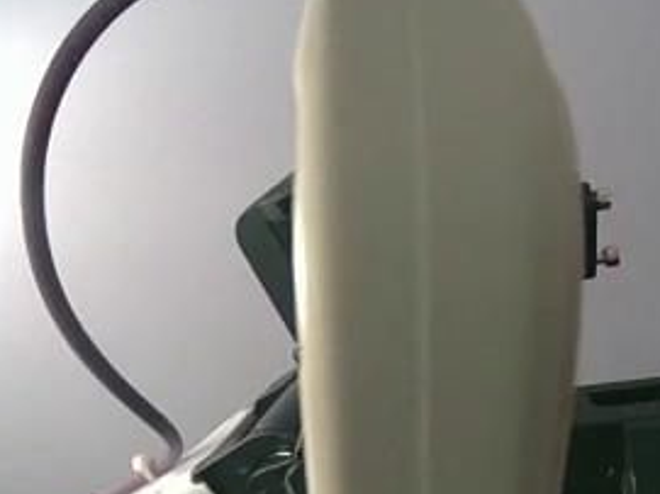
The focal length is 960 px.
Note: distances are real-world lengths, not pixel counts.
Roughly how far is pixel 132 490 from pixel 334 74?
44.9 centimetres

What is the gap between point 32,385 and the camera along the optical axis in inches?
32.21

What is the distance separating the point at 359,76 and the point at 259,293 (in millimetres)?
728

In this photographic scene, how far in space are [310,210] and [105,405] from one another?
79.6 cm

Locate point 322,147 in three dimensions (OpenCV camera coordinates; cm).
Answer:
(0.0, -0.5, 5.0)

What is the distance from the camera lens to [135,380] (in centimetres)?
80.3

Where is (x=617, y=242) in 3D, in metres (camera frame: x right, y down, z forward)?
(0.224, -0.003, 0.737)

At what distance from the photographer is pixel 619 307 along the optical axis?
74.3 centimetres

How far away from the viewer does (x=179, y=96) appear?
762mm

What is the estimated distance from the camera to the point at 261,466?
353 mm

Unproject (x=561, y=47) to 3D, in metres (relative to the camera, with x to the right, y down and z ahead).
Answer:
(0.173, -0.147, 0.721)

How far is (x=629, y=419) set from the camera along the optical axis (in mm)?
221

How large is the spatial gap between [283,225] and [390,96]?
26.9 cm

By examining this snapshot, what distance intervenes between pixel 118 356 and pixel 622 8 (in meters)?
0.482

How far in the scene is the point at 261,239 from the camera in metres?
0.326

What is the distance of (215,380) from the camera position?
79.3cm

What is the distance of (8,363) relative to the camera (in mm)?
818

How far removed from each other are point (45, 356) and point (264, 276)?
532 mm
